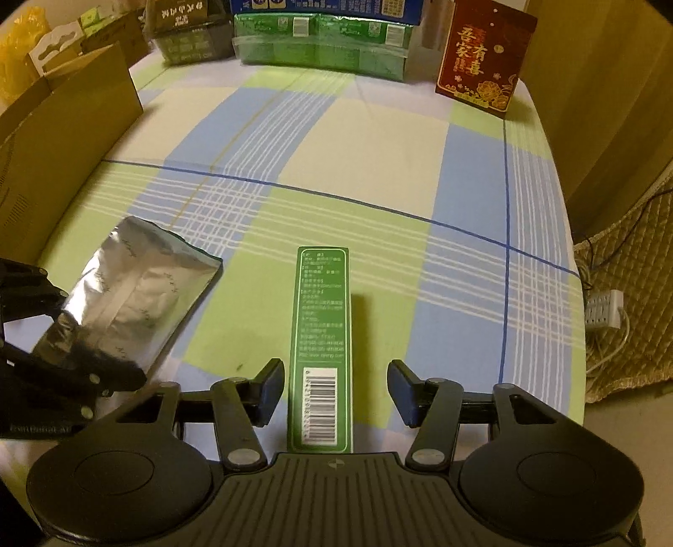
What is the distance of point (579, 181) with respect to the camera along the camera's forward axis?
569mm

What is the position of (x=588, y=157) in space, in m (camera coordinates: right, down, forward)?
(0.589, -0.313, 0.505)

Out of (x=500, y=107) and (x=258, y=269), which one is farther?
(x=500, y=107)

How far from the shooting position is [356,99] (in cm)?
34.6

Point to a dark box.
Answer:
(189,29)

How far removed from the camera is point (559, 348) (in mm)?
211

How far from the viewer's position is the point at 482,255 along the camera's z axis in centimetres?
24.8

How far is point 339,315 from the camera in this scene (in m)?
0.144

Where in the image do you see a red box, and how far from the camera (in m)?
(484, 54), 0.271 m

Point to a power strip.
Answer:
[603, 309]

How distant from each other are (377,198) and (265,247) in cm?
10.8

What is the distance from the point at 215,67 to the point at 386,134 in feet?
1.107

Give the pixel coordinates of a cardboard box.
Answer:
(63,139)

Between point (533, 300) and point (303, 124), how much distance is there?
29.8cm

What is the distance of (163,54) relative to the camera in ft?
1.283

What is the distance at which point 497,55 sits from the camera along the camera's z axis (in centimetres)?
26.3

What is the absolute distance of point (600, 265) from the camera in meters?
0.576

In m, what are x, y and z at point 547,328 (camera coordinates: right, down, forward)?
(0.176, 0.030, 0.219)

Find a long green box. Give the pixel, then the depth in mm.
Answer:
[321, 336], 140 mm

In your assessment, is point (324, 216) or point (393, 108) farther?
point (393, 108)

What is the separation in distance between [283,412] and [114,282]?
13.9 cm

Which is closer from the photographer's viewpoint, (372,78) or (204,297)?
(204,297)
